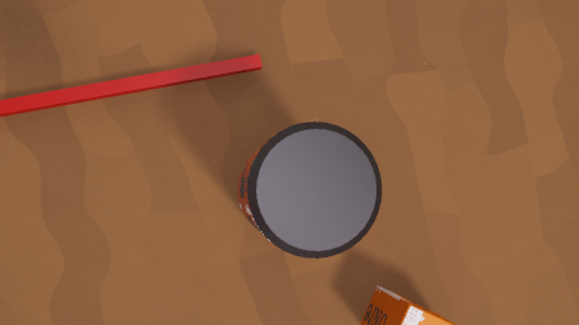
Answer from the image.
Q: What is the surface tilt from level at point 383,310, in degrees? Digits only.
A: 90
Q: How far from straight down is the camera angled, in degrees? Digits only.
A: 8
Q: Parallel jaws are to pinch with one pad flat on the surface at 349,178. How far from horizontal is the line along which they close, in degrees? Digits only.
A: 90
